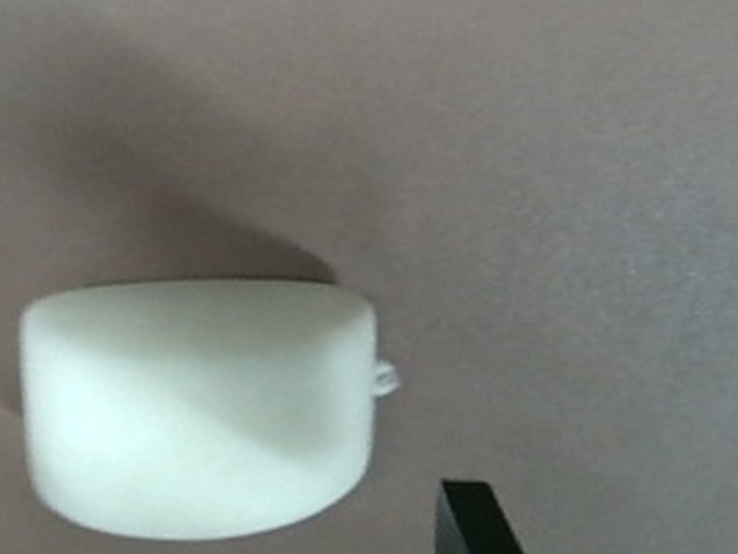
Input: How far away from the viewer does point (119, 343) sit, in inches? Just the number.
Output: 7.0
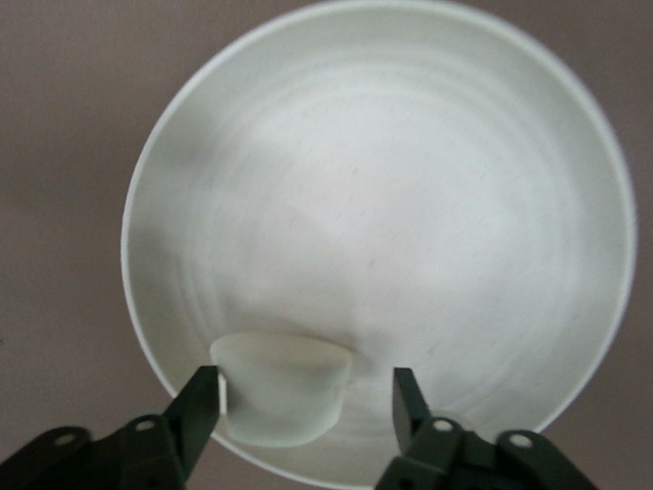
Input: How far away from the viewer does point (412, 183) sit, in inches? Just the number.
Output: 6.4
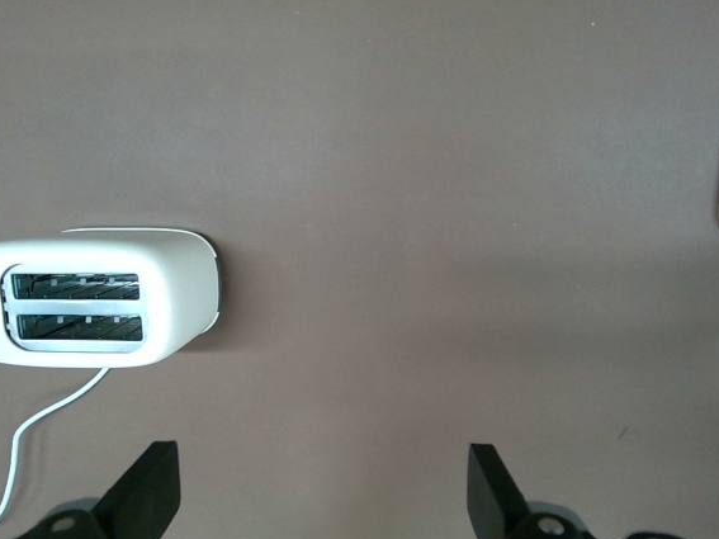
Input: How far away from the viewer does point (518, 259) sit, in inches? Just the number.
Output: 24.4
